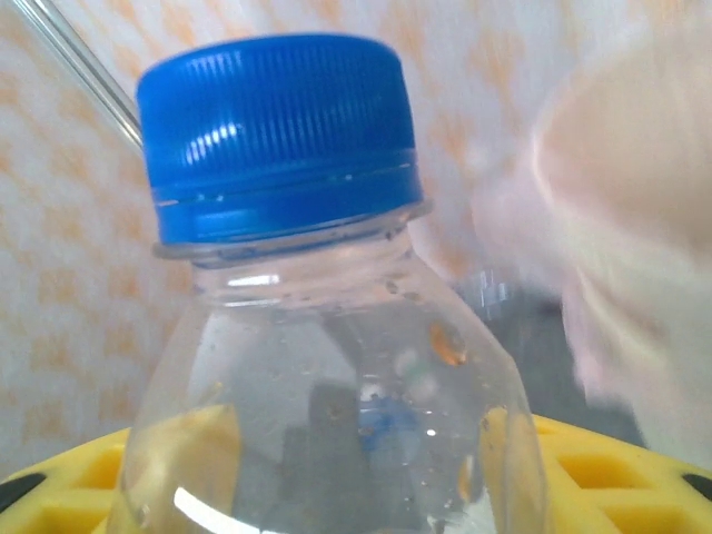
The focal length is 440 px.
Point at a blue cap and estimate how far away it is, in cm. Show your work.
Position in the image: (278, 136)
Edge pixels: (263, 38), (292, 234)
Size in pixels = √((292 − 263)² + (234 − 38)²) = 198 px
Real size ≈ 3.2 cm
Distance = focal length × real size ÷ size in pixels = 440 × 3.2 ÷ 198 = 7.1 cm
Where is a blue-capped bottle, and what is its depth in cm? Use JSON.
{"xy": [300, 138], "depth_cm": 7.1}
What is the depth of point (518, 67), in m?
0.41
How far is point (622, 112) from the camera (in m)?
0.27
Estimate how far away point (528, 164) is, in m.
0.21
